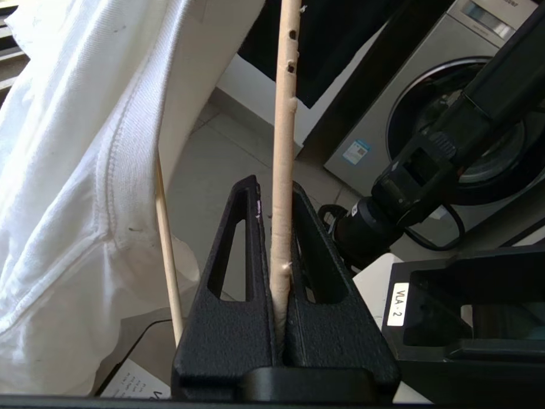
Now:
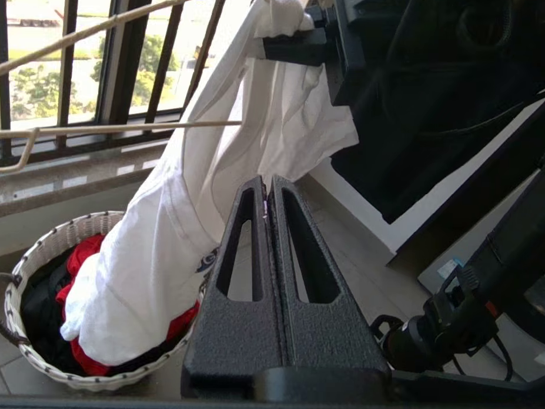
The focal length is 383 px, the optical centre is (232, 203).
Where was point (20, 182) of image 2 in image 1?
out of view
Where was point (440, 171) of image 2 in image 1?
[359, 38]
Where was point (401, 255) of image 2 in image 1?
[307, 146]
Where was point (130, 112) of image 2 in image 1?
out of view
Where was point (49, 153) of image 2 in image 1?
out of view
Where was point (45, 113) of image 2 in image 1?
out of view
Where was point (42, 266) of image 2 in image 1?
out of view
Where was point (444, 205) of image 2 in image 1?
[343, 88]
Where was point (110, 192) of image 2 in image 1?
out of view
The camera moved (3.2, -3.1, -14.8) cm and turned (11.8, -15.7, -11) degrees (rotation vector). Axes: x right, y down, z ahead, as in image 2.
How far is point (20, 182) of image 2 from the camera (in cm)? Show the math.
Match in image 1: out of view, so can't triangulate
Estimated depth ≈ 95.2 cm
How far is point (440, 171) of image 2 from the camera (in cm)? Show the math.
Match in image 1: (359, 38)
Lens distortion: small
Corrected for the turn = (359, 38) rotated by (-11.8, 15.7, 11) degrees = (503, 147)
Disparity in x = 503 - 440 = 63 px
Pixels from centre = 503 - 232 = 271 px
Depth = (focal length * move right - pixels from centre * move ahead) / disparity = (383 * 3.2 - 271 * (-14.8)) / 63 = (1225.6 - (-4010.8)) / 63 = 5236.4 / 63 = 83.1 cm
